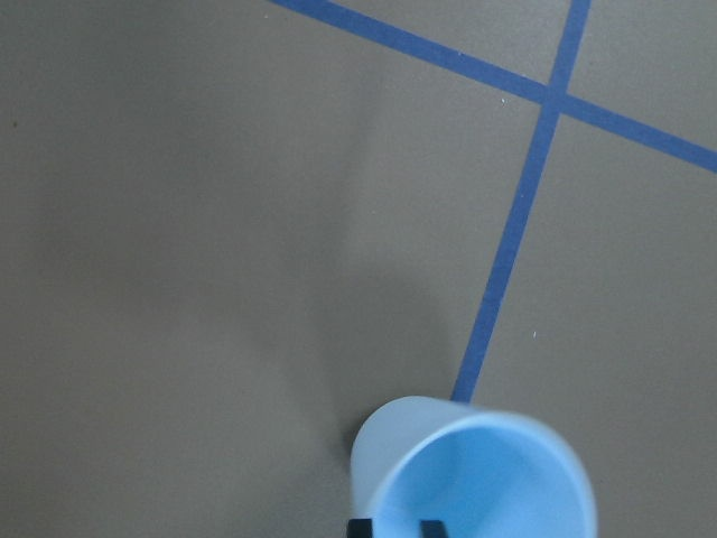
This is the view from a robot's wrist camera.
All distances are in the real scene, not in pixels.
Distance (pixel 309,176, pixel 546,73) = 12.6 centimetres
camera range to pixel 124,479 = 23.3 centimetres
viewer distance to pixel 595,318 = 26.2 centimetres
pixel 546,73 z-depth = 25.4 centimetres
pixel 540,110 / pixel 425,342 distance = 12.6 centimetres
